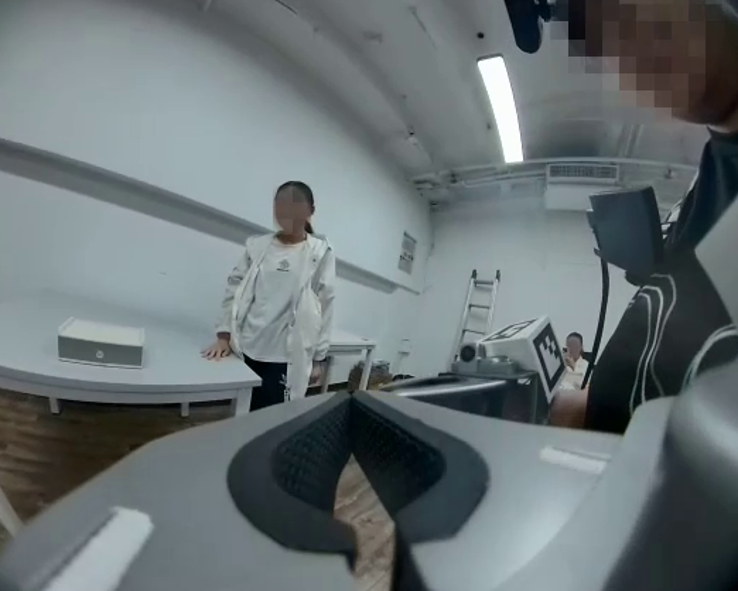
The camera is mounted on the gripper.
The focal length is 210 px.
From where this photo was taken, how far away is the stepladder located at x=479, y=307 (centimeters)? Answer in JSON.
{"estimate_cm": 299.4}
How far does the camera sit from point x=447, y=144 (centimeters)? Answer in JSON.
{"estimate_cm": 237.6}
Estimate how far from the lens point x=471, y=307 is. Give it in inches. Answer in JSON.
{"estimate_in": 121.9}
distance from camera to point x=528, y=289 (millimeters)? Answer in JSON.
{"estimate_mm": 2681}
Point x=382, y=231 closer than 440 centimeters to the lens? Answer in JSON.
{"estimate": true}
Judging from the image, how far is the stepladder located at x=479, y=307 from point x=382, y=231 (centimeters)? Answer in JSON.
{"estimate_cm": 181.9}
